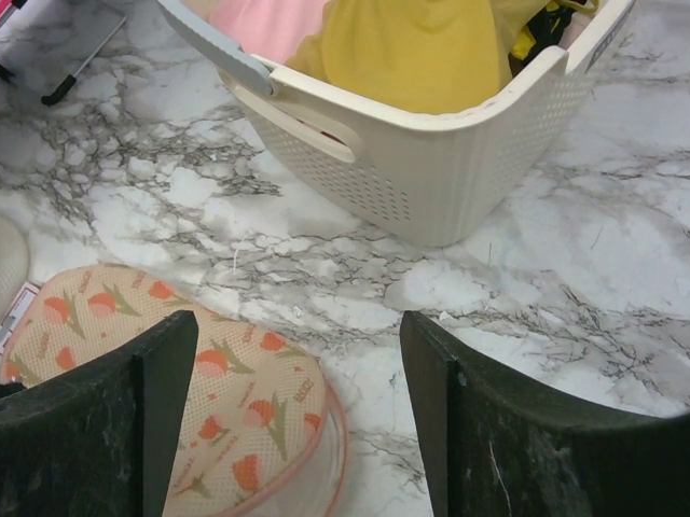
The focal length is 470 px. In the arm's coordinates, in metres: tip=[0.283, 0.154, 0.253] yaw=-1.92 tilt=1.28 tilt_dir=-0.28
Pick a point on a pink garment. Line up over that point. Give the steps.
Pink garment: at (267, 24)
Going straight down, the gripper lands at: (376, 400)
Error right in the image ~ -0.051 m
Error up in the image ~ 0.261 m
Image right, in the arm's axes = (cos(yaw), sin(yaw)) = (cos(-1.92), sin(-1.92)) = (-0.342, -0.940)
Image up, in the arm's axes = (-sin(yaw), cos(yaw)) = (0.940, -0.342)
Move = error right * image right + error up * image up = -0.051 * (-0.342, -0.940) + 0.261 * (0.940, -0.342) = (0.263, -0.041) m
New position = tip + move = (0.283, 0.154) + (0.263, -0.041) = (0.546, 0.113) m
Distance to move = sqrt(0.263**2 + (-0.041)**2) = 0.266 m
Lined up before the move (within 0.02 m)? 0.266 >= 0.02, so no
